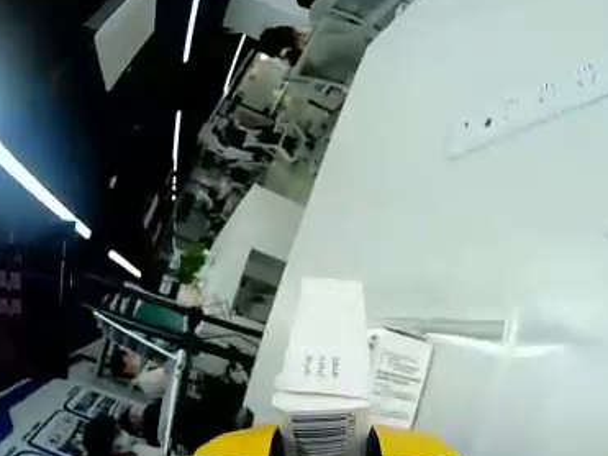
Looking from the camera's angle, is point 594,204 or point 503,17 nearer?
point 594,204

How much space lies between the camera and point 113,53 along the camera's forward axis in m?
2.681

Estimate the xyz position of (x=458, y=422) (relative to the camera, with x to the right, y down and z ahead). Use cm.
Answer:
(10.8, 13.3, 19.7)

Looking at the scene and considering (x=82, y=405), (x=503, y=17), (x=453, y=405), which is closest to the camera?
(x=453, y=405)

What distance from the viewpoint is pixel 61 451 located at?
70.04 inches

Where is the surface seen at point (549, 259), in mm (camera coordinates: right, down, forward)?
(162, 16, 188)

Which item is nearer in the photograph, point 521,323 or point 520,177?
point 521,323

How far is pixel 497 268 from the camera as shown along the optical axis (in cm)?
23.1

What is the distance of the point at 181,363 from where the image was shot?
787 millimetres

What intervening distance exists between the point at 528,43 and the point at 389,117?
29.9 cm

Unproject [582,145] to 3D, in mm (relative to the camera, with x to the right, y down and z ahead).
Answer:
(200, -69, 189)

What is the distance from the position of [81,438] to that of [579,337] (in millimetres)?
3339

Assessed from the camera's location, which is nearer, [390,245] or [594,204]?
[594,204]

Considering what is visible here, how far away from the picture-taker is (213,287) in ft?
7.232

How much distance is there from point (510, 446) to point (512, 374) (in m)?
0.048

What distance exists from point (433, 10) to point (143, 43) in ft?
11.705

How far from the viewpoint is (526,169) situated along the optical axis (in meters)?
0.238

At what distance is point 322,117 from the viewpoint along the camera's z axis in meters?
3.875

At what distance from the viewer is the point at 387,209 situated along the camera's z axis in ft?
1.445

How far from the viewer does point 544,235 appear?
19.9 centimetres

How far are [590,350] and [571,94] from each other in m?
0.207

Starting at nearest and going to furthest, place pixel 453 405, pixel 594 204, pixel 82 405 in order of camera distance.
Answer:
pixel 594 204, pixel 453 405, pixel 82 405

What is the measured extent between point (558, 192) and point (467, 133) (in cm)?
15.5
